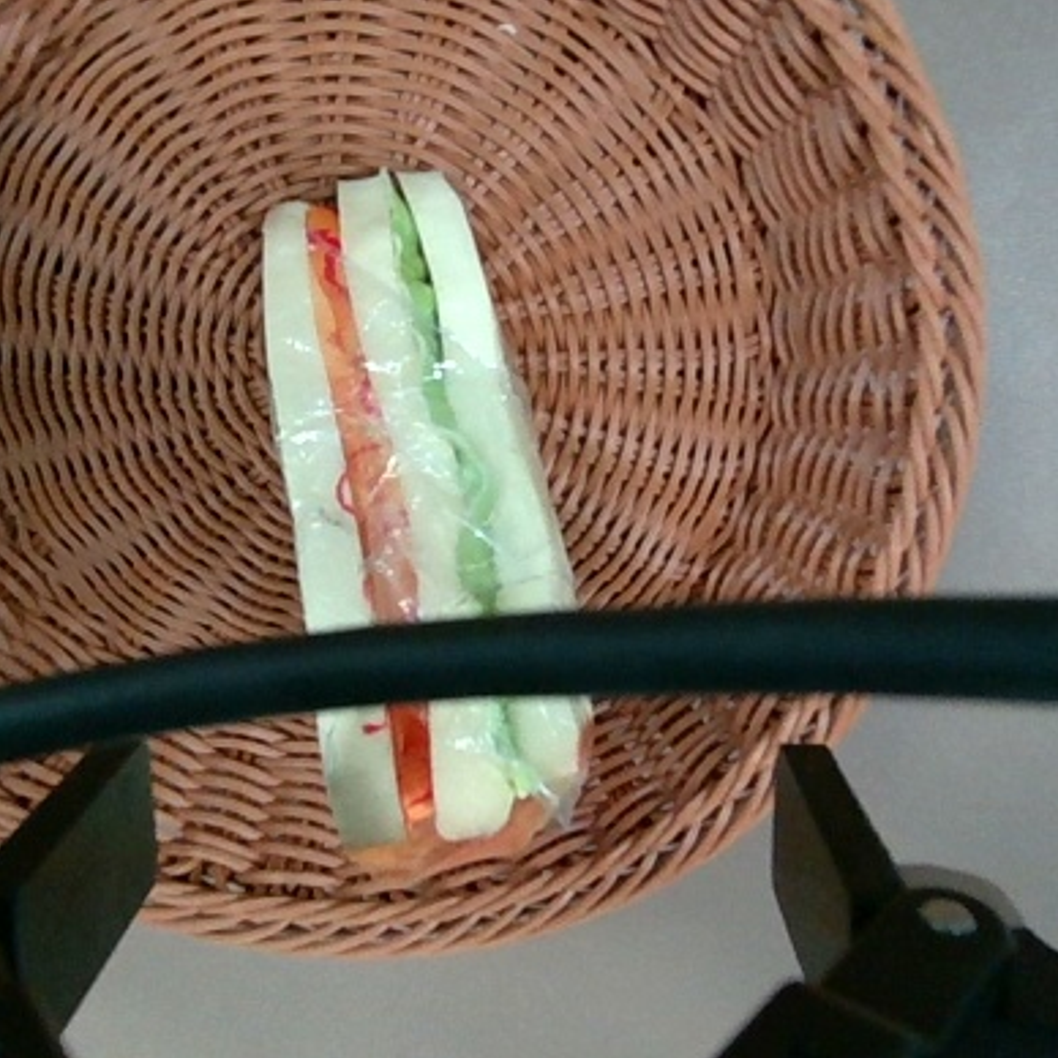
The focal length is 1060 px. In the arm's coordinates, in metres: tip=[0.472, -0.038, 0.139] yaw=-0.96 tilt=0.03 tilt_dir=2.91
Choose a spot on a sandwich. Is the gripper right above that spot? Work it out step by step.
Sandwich: at (415, 543)
Spot straight below the gripper: (479, 710)
Offset right in the picture ≈ -0.014 m
Offset up in the picture ≈ 0.022 m
Picture right, in the arm's axes = (cos(yaw), sin(yaw)) = (cos(-0.96), sin(-0.96)) = (0.574, -0.819)
Picture up, in the arm's axes = (-sin(yaw), cos(yaw)) = (0.819, 0.574)
Move = offset right × picture right + offset up × picture up = -0.014 × (0.574, -0.819) + 0.022 × (0.819, 0.574) = (0.010, 0.024) m
Target = tip + move = (0.472, -0.038) + (0.010, 0.024) = (0.482, -0.014) m
Distance to move = √(0.010² + 0.024²) = 0.026 m
Lined up (within 0.02 m)? 0.026 ≥ 0.02, so no
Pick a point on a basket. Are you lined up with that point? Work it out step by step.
Basket: at (1, 162)
Spot straight below the gripper: (479, 710)
Offset right in the picture ≈ -0.129 m
Offset up in the picture ≈ 0.099 m
Picture right, in the arm's axes = (cos(yaw), sin(yaw)) = (cos(-0.96), sin(-0.96)) = (0.574, -0.819)
Picture up, in the arm's axes = (-sin(yaw), cos(yaw)) = (0.819, 0.574)
Move = offset right × picture right + offset up × picture up = -0.129 × (0.574, -0.819) + 0.099 × (0.819, 0.574) = (0.007, 0.162) m
Target = tip + move = (0.472, -0.038) + (0.007, 0.162) = (0.479, 0.124) m
Distance to move = √(0.007² + 0.162²) = 0.162 m
Lined up (within 0.02 m)? 0.162 ≥ 0.02, so no
